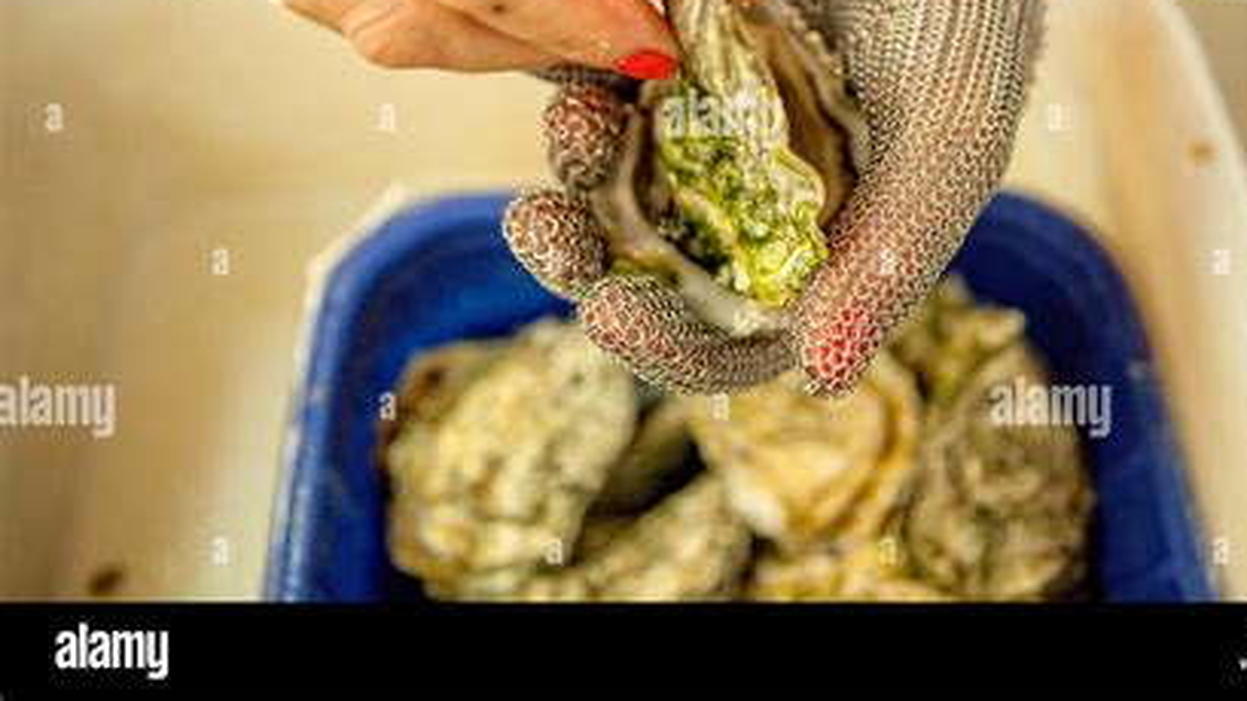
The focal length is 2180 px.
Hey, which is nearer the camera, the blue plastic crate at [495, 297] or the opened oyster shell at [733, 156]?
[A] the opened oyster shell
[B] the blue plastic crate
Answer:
[A] the opened oyster shell
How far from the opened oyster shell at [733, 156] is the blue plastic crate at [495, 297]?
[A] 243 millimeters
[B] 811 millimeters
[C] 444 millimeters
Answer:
[A] 243 millimeters
